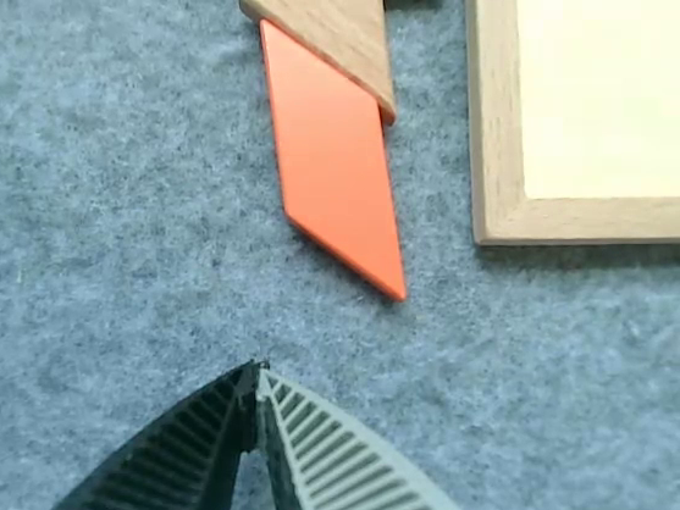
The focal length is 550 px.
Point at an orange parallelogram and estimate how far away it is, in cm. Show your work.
Location: (333, 173)
Edge pixels: (278, 168), (384, 152)
Span in pixels = √((384 - 278)² + (168 - 152)²) = 107 px
Real span ≈ 2.5 cm
Depth = focal length · real span / span in pixels = 550 · 2.5 / 107 = 12.9 cm
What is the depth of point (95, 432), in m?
0.133
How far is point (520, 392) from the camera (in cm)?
13.3
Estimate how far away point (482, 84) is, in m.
0.132
